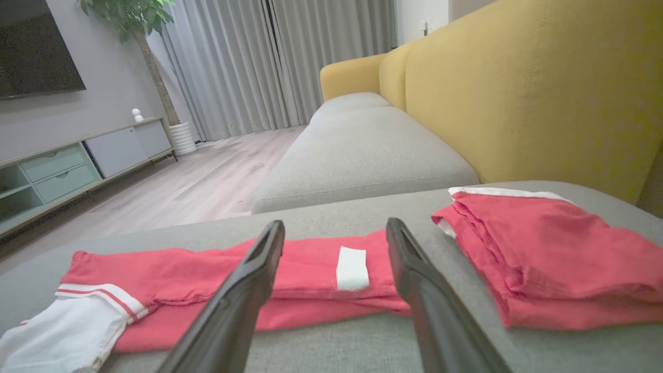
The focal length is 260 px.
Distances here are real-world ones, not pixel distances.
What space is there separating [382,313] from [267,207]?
0.46 m

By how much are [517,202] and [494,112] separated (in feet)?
1.16

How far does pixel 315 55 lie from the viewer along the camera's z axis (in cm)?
331.4

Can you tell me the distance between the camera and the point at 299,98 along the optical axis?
11.720 feet

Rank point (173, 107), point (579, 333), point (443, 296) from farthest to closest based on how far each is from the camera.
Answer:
point (173, 107) > point (579, 333) > point (443, 296)

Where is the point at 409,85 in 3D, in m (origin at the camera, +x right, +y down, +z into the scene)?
(0.409, -0.635, 1.327)

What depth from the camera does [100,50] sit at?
243.2 cm

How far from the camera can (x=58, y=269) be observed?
1.264 ft

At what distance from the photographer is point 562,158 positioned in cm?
47.3

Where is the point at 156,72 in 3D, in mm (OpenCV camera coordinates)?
(-2014, -1550, 2859)

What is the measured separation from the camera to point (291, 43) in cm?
326.6

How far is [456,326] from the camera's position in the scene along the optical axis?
6.2cm

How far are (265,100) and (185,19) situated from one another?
139.3 cm

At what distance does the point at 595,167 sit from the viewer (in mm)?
473

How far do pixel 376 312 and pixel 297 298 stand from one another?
2.68 inches

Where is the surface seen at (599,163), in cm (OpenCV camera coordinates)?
(51.6, -8.4, 46.9)

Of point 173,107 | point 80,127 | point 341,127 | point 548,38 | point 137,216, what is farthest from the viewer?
point 173,107

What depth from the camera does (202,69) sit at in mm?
3460

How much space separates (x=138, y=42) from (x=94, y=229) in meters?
2.35

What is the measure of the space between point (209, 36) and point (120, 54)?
1.10 m

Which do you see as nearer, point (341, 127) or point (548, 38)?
point (548, 38)

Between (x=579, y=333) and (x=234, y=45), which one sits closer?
(x=579, y=333)

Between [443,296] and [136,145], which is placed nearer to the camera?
[443,296]
